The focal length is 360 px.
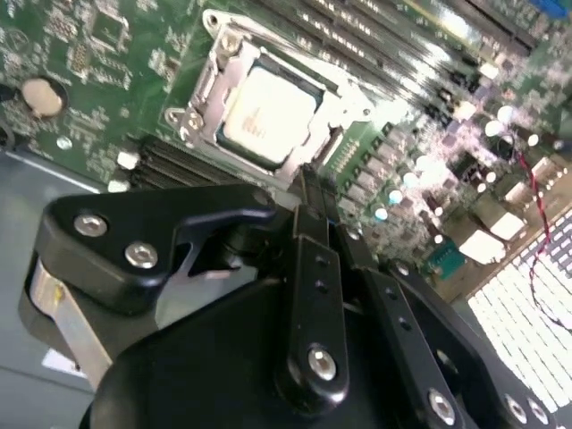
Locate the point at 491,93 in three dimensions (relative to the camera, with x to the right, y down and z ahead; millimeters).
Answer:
(114, -66, 193)

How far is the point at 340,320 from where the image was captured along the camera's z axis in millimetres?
75

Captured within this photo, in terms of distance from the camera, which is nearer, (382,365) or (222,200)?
(382,365)

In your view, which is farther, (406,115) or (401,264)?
(406,115)

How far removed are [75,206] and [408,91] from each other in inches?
6.88

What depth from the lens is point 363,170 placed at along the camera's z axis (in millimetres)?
213

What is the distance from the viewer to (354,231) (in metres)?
0.127

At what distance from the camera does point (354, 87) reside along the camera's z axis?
0.628 ft

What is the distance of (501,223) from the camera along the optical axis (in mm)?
206

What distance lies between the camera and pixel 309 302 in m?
0.076

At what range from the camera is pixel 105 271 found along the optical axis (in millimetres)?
65

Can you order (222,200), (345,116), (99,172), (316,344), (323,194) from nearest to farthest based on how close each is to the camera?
(316,344), (222,200), (323,194), (345,116), (99,172)

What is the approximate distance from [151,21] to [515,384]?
0.675 feet

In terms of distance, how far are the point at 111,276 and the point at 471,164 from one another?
204 mm

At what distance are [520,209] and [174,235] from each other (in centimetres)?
21.4

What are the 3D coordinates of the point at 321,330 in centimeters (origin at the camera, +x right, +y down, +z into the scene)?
(0.7, 2.3, 7.0)

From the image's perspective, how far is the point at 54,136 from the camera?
0.208 metres

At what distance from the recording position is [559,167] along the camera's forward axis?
20.1 cm

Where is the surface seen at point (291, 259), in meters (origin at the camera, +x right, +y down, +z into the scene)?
(0.002, 0.012, 0.091)

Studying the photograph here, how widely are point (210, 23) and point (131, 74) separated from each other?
0.167ft

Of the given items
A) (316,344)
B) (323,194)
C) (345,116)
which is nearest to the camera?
(316,344)

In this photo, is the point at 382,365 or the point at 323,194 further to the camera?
the point at 323,194

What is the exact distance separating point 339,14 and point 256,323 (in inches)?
6.24
